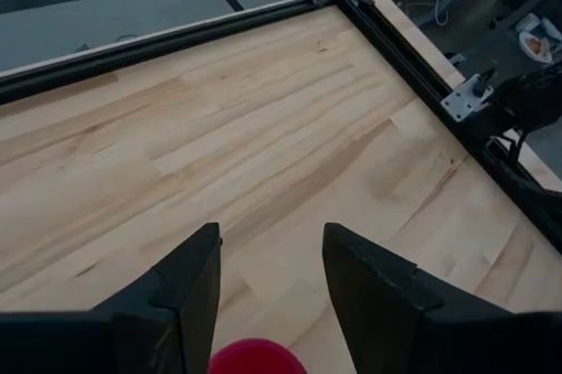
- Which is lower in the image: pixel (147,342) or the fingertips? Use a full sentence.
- Pixel (147,342) is lower in the image.
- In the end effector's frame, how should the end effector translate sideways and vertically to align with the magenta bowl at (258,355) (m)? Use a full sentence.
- To line the gripper up with the magenta bowl at (258,355) in its own frame, it should move 0.003 m right and 0.215 m down.
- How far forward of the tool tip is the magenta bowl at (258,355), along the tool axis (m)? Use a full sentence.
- Measured along the approach axis, the fingertips are short of the magenta bowl at (258,355) by 0.161 m.
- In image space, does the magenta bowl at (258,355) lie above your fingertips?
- No.
